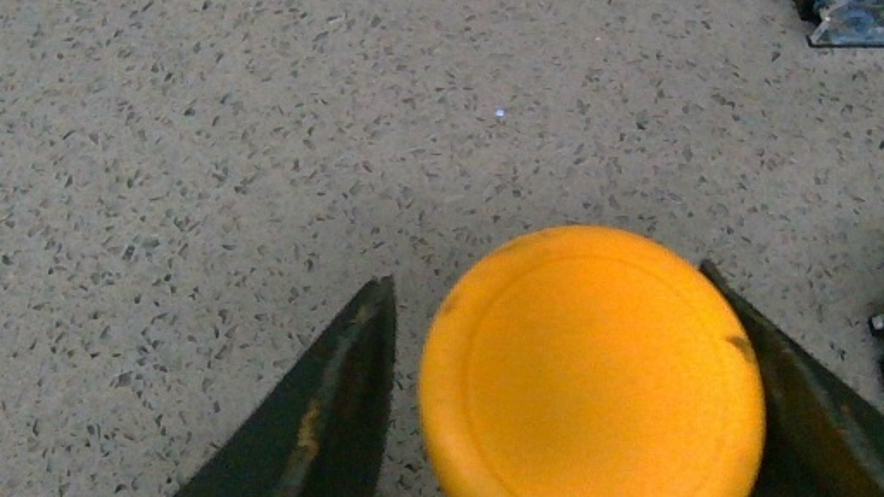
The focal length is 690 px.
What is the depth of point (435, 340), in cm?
7.5
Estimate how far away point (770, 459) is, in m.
0.077
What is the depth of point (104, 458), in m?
0.135
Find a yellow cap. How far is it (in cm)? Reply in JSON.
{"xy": [594, 404], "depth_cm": 7.0}
